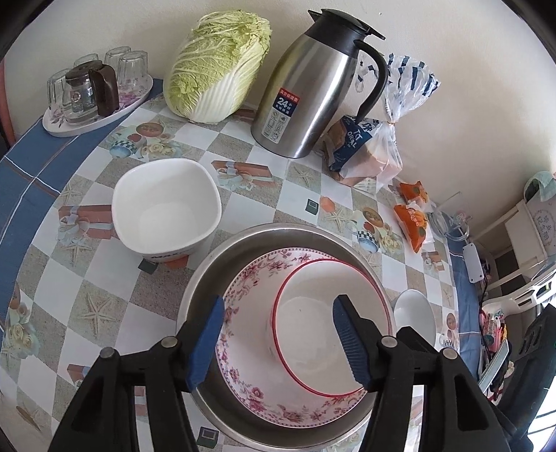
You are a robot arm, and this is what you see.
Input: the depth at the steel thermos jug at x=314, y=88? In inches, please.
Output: 11.0 in
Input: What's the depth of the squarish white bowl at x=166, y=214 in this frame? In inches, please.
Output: 9.7 in
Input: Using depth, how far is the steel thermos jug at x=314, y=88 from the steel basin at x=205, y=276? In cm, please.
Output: 28.9 cm
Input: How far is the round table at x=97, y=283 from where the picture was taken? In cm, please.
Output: 17.6 cm
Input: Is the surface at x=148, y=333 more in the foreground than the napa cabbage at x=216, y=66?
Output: Yes
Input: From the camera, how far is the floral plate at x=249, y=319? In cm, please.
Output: 19.2 cm
